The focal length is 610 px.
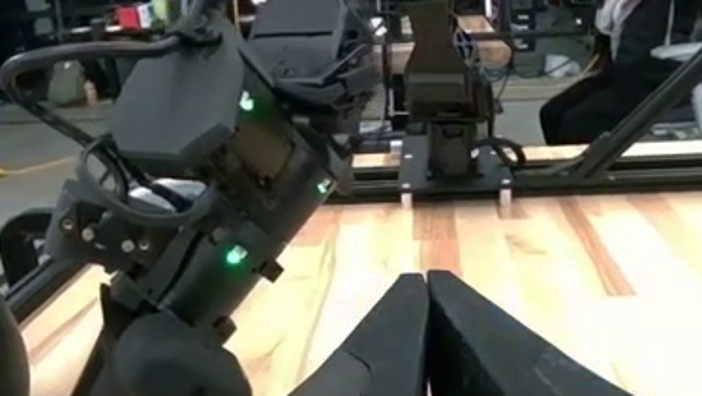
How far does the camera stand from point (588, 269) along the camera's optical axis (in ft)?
1.674

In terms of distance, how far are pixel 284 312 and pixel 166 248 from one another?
0.199 meters

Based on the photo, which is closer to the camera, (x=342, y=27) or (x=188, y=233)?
(x=188, y=233)

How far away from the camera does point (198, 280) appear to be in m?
0.304

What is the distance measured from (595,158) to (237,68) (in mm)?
511

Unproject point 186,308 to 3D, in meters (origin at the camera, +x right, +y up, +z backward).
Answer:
(-0.081, -0.055, -0.303)

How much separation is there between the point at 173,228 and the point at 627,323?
0.323 m

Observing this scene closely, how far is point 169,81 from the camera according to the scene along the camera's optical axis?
271mm

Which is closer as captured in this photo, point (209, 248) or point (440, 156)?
point (209, 248)

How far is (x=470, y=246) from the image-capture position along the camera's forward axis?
56.8 centimetres

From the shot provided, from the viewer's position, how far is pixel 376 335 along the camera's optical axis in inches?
3.08

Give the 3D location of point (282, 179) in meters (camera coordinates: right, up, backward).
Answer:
(-0.034, 0.010, -0.308)

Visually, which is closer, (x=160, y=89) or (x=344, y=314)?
(x=160, y=89)

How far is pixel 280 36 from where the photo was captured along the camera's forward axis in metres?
0.347

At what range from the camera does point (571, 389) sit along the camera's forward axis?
6.3 cm

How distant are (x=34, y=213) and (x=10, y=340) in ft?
0.937

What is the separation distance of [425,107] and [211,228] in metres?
0.387

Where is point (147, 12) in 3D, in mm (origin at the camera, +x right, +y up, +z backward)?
(-1258, 1153, -3795)

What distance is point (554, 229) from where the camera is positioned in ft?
1.933

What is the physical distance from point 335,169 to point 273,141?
0.059 meters

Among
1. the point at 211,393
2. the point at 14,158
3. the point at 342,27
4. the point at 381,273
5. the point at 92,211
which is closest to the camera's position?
the point at 211,393

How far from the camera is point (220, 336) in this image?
0.322 metres

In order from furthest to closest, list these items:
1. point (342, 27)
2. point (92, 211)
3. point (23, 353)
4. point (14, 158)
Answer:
point (14, 158)
point (23, 353)
point (342, 27)
point (92, 211)
